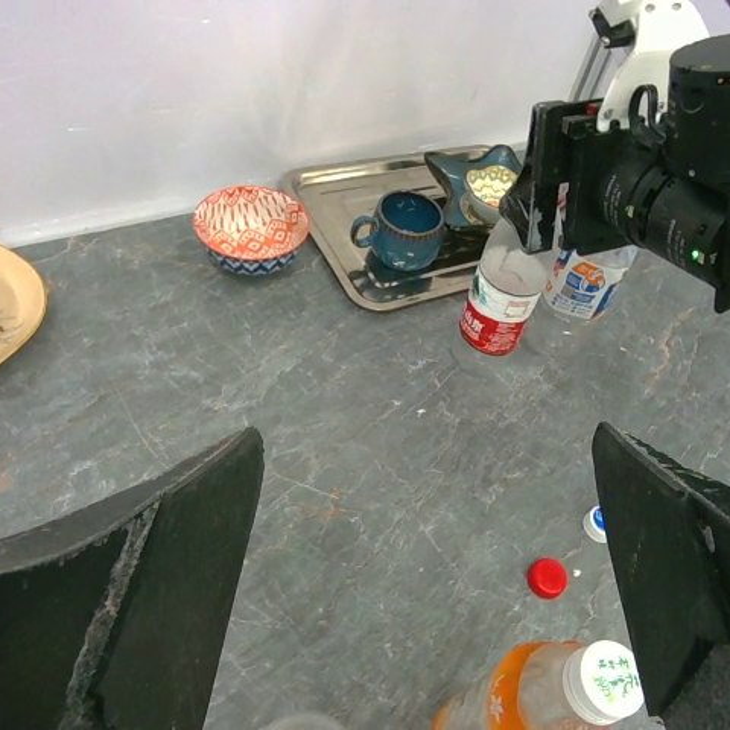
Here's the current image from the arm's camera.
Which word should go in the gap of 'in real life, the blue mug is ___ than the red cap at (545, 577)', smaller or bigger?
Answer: Bigger
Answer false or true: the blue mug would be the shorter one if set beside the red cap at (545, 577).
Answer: False
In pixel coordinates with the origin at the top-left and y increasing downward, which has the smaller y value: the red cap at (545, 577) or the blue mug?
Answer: The blue mug
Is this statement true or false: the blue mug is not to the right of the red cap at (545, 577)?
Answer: True
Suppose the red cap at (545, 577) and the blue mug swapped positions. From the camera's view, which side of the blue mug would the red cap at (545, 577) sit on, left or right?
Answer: Left
